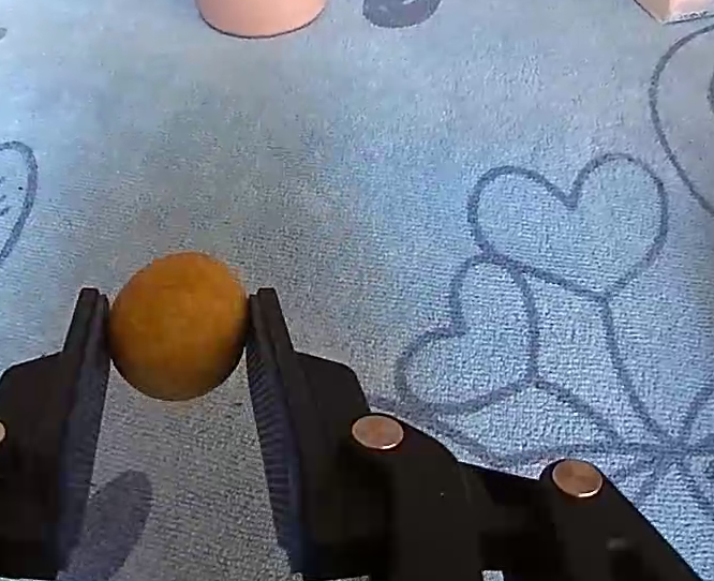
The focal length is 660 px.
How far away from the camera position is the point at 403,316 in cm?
20.1

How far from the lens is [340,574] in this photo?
0.08 metres

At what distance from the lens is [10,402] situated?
0.08 metres

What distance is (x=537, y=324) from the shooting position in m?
0.20

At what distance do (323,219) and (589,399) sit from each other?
0.10m

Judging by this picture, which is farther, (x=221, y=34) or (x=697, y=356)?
(x=221, y=34)

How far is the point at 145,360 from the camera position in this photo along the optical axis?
113mm

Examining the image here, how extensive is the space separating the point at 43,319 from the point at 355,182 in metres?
0.12

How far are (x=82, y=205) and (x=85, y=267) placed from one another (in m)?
0.03

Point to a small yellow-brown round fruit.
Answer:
(179, 337)

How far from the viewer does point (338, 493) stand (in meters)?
0.08

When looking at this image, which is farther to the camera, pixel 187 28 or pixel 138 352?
pixel 187 28

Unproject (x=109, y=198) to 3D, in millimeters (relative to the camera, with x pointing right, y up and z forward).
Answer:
(-88, 32, 222)

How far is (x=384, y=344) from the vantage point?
0.20 m

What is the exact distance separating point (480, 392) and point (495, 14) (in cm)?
19.0

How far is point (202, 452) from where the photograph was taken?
0.574ft

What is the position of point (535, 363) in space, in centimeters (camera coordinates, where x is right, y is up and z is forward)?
(5.4, -2.3, 19.2)

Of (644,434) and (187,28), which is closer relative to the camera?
(644,434)
